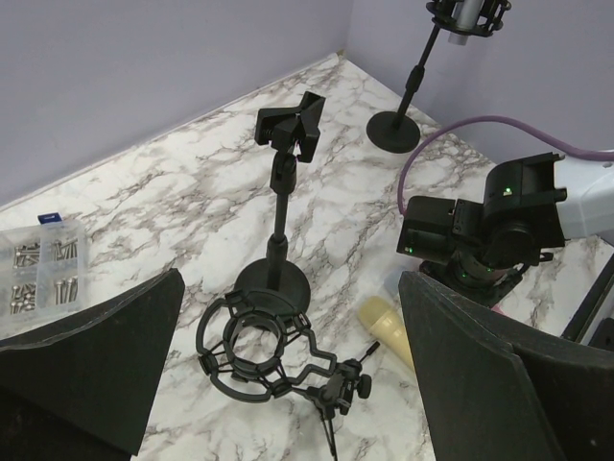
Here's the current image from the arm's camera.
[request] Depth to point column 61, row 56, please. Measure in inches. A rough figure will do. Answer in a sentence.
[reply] Point column 61, row 56 is at a depth of 20 inches.
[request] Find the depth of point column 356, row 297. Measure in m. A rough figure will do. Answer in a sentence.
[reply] The camera sees point column 356, row 297 at a depth of 0.56 metres.
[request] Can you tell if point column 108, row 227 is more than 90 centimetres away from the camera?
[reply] No
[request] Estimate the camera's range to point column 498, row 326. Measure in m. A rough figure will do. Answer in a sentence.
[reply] The z-distance from the camera to point column 498, row 326 is 0.09 metres.
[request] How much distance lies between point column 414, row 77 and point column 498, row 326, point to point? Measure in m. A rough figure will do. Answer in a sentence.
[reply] Point column 414, row 77 and point column 498, row 326 are 0.65 metres apart.
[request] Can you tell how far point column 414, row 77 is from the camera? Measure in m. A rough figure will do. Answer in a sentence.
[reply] From the viewpoint of this photo, point column 414, row 77 is 0.66 metres away.
